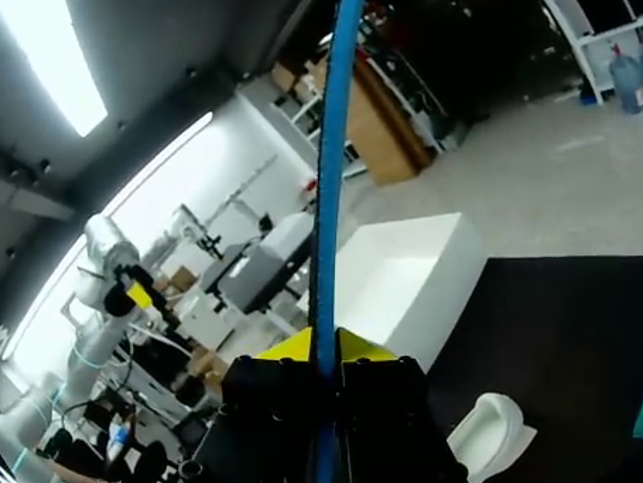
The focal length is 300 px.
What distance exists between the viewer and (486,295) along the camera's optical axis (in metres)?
0.530

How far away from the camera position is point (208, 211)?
4.638 m

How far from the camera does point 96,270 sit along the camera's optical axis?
0.479 metres

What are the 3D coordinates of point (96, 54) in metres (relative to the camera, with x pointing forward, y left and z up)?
(1.959, 2.342, 1.866)

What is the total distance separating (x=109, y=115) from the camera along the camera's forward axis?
3172 millimetres

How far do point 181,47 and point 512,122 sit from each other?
4.312 meters

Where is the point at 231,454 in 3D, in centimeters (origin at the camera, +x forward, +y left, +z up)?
(6.0, 2.3, -5.4)

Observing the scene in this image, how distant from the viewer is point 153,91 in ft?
12.050

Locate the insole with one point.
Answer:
[332, 173]

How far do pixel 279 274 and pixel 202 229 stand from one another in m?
0.501

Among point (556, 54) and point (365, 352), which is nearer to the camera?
point (365, 352)

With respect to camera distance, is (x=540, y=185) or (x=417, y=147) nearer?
(x=540, y=185)

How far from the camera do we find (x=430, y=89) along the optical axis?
9.967ft

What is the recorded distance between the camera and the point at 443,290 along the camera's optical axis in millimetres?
516

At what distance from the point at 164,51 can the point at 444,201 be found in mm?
3890

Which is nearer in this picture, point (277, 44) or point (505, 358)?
point (505, 358)

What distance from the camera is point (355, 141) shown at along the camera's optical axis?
3.699m

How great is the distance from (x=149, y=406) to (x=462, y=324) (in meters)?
2.192
